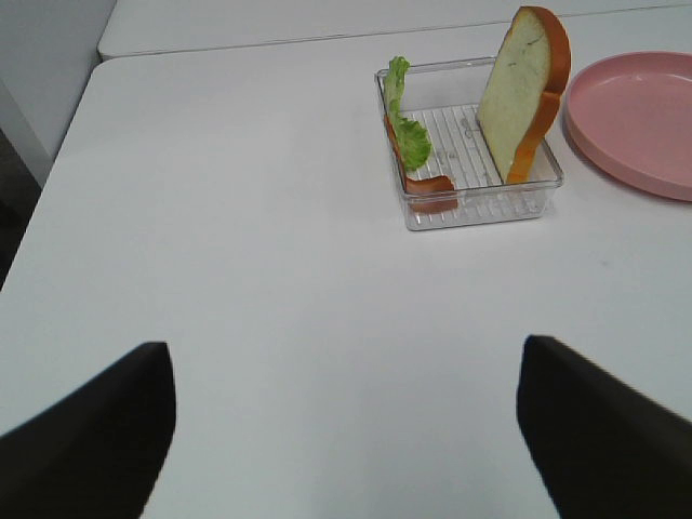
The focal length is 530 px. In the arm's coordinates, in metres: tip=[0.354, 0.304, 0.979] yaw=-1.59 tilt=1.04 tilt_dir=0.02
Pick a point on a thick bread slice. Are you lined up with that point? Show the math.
Thick bread slice: pixel (520, 103)
Spot straight below the gripper: below the image
Offset right in the image: about 0.146 m
Offset up in the image: about 0.328 m
Image right, in the arm's axes = (cos(yaw), sin(yaw)) = (cos(-1.59), sin(-1.59)) = (-0.019, -1.000)
Image up, in the arm's axes = (-sin(yaw), cos(yaw)) = (1.000, -0.019)
Move = offset right * image right + offset up * image up = 0.146 * (-0.019, -1.000) + 0.328 * (1.000, -0.019) = (0.325, -0.152) m
New position = tip + move = (0.354, 0.304) + (0.325, -0.152) = (0.679, 0.152) m
Distance to move = sqrt(0.325^2 + (-0.152)^2) = 0.359 m
Lined up (within 0.02 m)? 0.359 >= 0.02, so no
